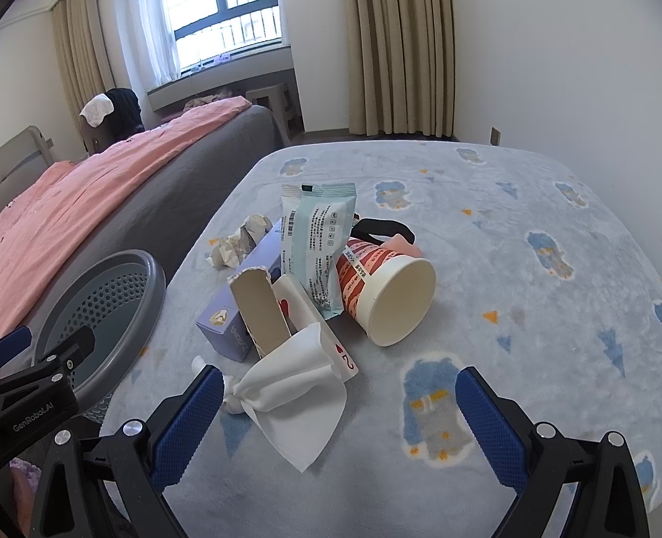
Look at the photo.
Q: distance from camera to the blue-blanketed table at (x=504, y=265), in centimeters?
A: 26.9 cm.
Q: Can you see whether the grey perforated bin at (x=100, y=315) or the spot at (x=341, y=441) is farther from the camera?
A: The grey perforated bin at (x=100, y=315).
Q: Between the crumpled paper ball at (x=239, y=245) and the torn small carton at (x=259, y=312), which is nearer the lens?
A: The torn small carton.
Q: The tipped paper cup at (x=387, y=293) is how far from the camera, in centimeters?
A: 19.0 cm.
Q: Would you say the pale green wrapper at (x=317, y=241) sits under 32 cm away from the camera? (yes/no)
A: Yes.
